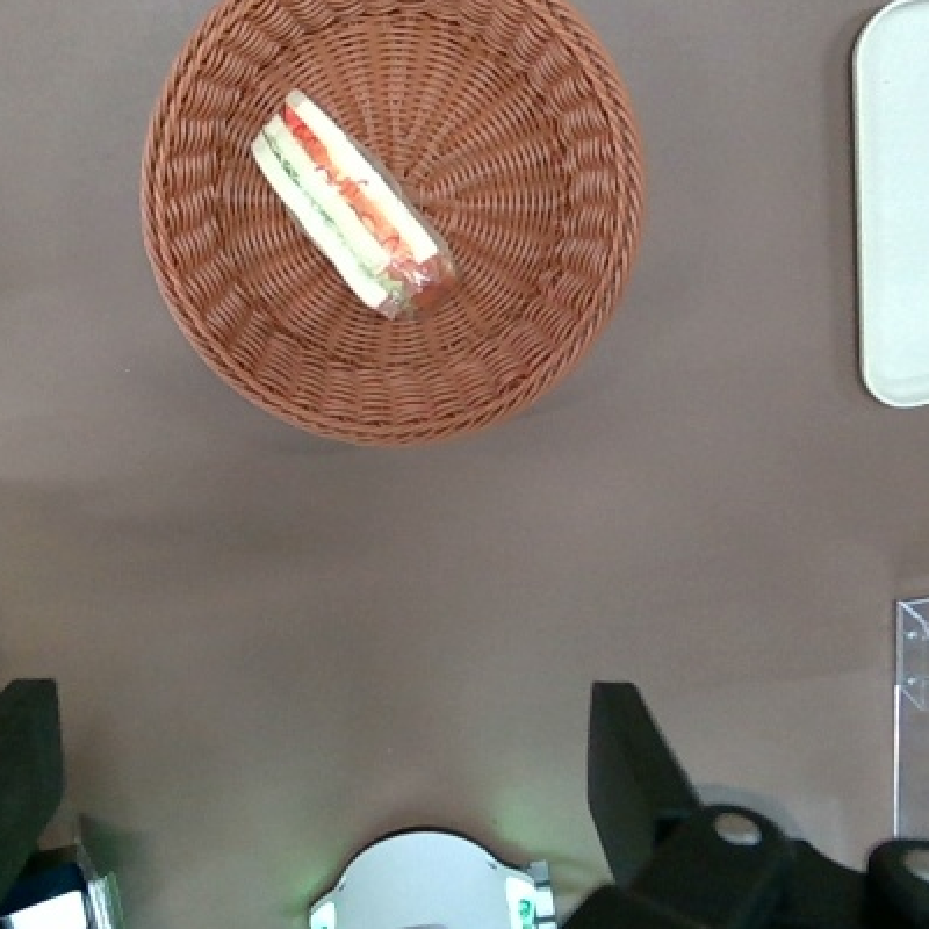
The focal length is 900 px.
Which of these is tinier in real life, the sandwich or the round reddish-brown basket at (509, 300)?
the sandwich
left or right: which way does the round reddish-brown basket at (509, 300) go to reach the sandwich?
left
